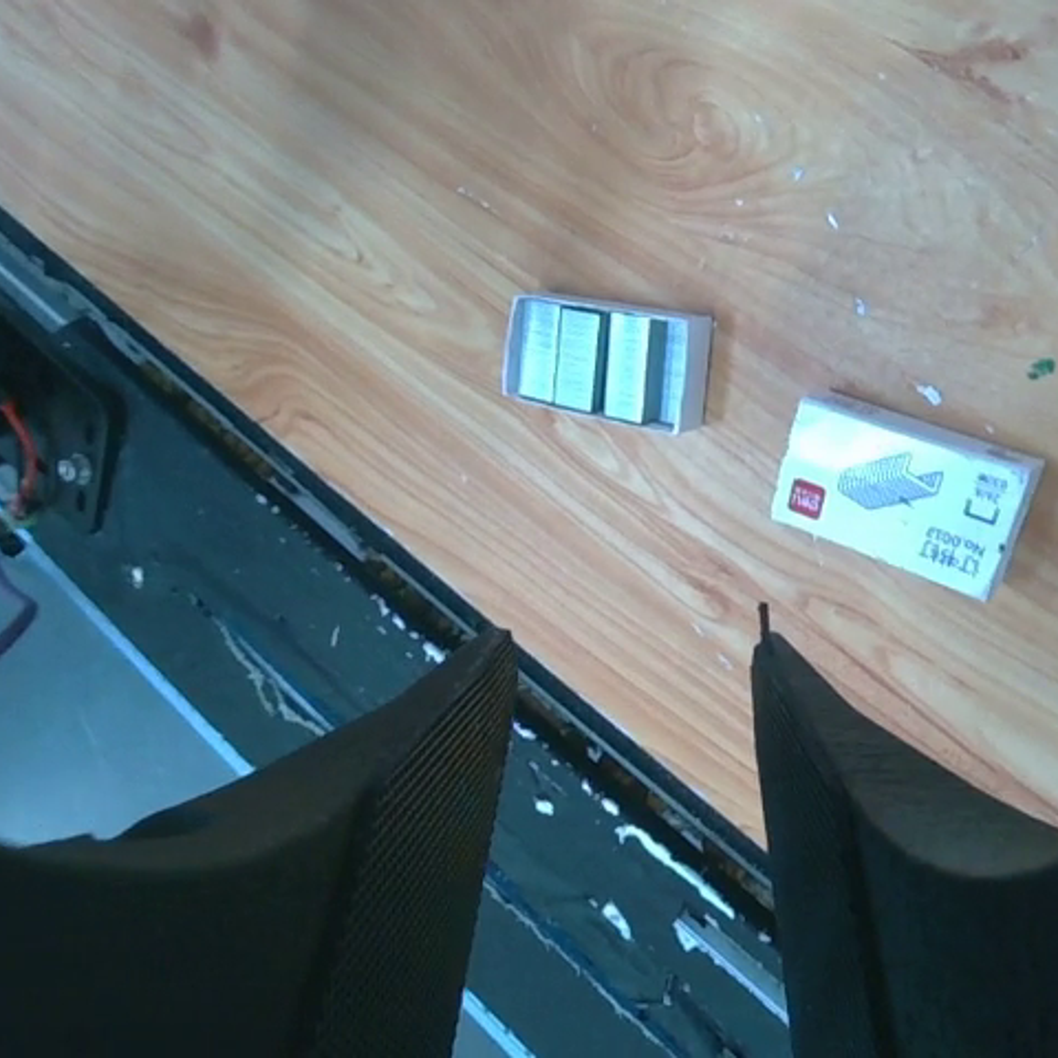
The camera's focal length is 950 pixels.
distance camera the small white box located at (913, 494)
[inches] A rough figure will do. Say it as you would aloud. eight inches
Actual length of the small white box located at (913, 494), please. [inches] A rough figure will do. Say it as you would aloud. two inches
